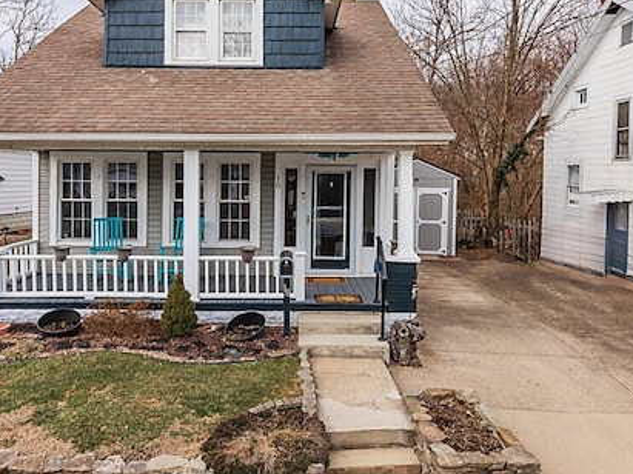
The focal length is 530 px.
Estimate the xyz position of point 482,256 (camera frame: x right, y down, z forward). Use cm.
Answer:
(530, 59, 1789)

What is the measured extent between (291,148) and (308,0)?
3.06 metres

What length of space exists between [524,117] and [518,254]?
6967 mm

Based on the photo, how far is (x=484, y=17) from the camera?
773 inches

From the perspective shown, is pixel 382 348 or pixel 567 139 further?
pixel 567 139

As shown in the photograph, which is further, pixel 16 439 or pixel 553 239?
pixel 553 239

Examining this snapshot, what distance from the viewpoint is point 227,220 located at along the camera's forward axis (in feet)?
33.0

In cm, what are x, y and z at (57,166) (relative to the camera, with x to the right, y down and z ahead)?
(-495, -134, 964)

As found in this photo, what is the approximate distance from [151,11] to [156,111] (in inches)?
95.6

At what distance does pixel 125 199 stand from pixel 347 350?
5340 mm

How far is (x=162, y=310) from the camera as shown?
7896mm

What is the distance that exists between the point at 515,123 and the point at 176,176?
15.2m

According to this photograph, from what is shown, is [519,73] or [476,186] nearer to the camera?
[519,73]

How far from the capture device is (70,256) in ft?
28.8

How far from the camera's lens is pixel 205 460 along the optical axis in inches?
164

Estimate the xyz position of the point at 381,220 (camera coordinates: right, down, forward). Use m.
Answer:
(1.15, -0.30, 9.86)

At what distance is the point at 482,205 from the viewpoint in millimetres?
20839

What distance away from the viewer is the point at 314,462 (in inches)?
163

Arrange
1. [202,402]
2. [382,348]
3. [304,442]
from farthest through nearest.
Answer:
[382,348]
[202,402]
[304,442]

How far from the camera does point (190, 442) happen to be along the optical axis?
4574 mm

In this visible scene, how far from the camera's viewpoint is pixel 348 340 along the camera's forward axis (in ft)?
24.2

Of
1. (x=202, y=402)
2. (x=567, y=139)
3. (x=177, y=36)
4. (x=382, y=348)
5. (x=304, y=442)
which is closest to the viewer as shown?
(x=304, y=442)

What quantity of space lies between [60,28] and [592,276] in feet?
47.4
